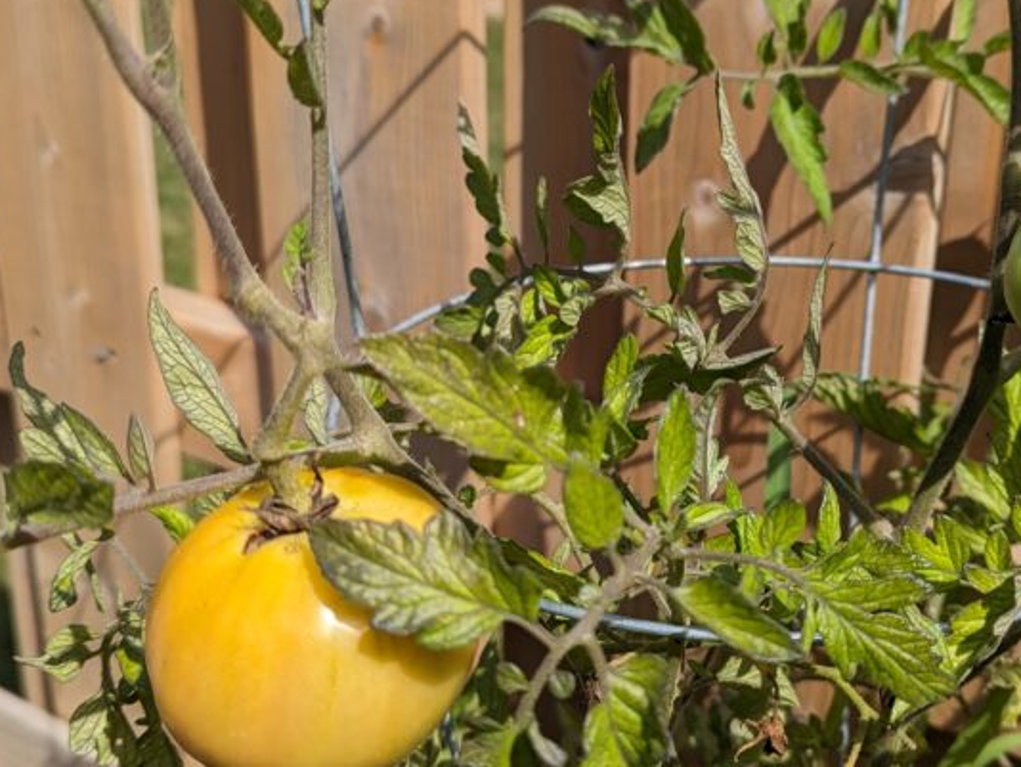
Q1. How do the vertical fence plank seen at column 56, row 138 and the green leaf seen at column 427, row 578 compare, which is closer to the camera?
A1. The green leaf.

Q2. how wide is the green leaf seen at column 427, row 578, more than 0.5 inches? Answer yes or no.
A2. Yes.

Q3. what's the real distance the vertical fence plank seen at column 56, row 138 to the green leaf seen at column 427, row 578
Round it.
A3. 28 inches.

